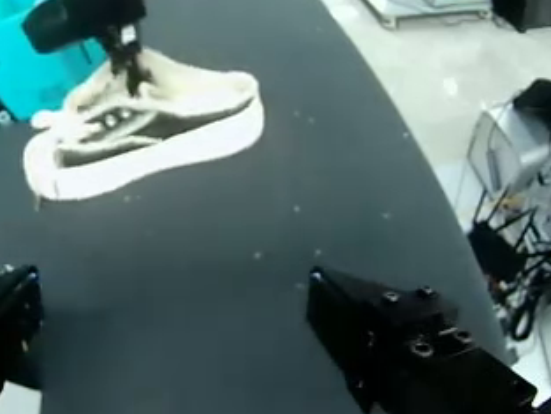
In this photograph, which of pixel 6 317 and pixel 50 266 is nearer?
pixel 6 317

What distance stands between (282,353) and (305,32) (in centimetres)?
41.7

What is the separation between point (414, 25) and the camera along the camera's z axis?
1.756m

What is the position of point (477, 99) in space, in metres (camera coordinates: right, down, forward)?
(0.918, -0.411, 1.418)

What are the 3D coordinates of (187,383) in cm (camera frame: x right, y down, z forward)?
(-5.5, 13.0, 24.4)

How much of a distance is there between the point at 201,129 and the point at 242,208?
0.083m

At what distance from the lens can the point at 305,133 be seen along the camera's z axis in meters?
0.373

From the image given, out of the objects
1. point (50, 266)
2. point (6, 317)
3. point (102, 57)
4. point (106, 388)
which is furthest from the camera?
point (102, 57)

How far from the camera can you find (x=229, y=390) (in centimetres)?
24.1

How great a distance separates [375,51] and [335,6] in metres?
0.528

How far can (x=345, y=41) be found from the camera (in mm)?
461

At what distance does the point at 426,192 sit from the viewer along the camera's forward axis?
1.043 ft

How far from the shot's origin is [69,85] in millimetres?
420

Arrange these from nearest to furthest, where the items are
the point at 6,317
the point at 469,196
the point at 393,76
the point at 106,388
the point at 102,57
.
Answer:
the point at 6,317 < the point at 106,388 < the point at 102,57 < the point at 469,196 < the point at 393,76

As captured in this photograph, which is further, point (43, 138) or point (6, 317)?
point (43, 138)

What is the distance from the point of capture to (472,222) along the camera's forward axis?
3.245ft

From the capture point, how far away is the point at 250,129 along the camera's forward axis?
1.174 ft

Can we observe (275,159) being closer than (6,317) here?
No

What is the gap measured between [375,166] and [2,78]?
0.480 metres

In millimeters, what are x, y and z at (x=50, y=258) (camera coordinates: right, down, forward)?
(-213, 57, 312)

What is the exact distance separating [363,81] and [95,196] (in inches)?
12.79

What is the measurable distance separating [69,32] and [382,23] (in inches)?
74.54

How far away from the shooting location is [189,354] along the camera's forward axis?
0.844ft
